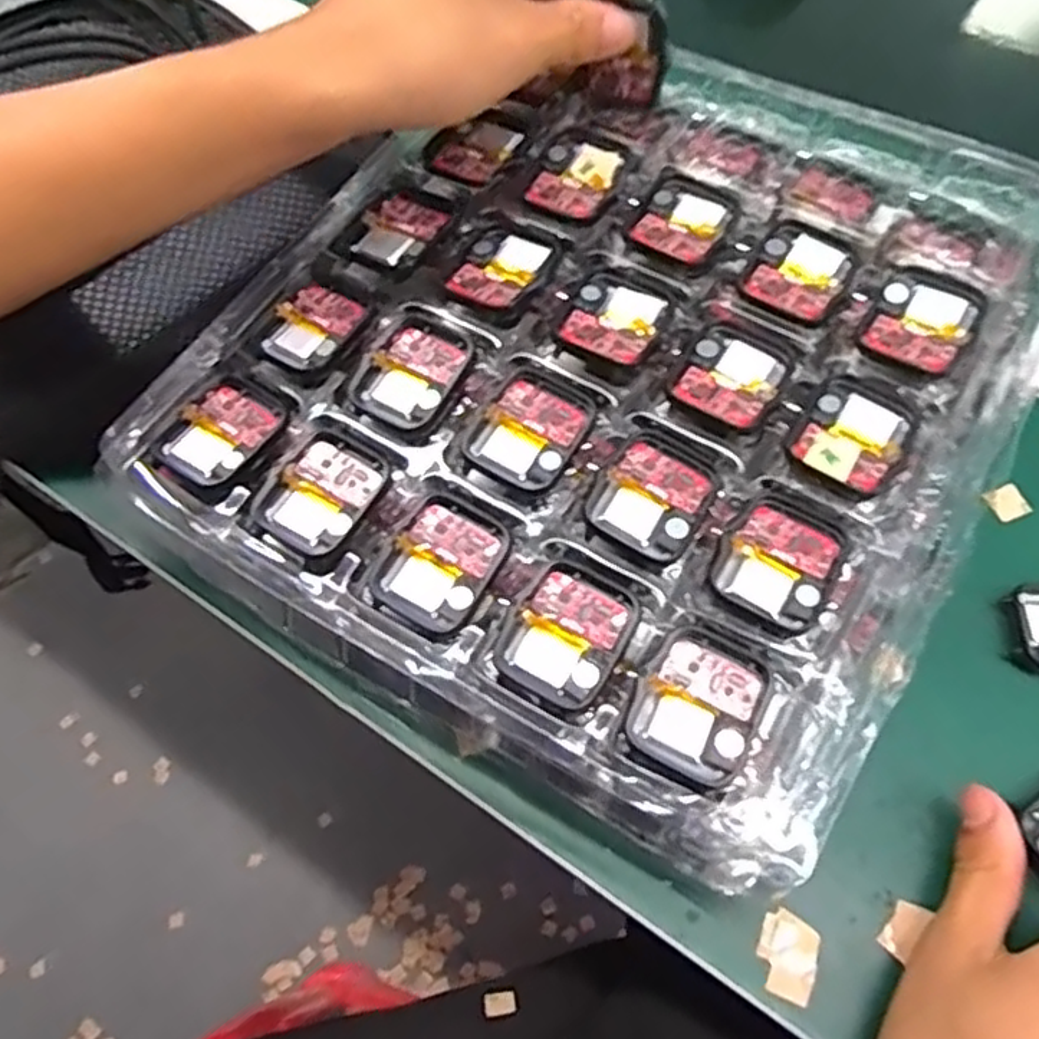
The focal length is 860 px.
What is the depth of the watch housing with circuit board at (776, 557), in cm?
28.4
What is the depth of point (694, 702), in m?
0.261
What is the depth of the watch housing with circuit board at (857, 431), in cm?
30.1
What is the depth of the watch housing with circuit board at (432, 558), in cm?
28.9
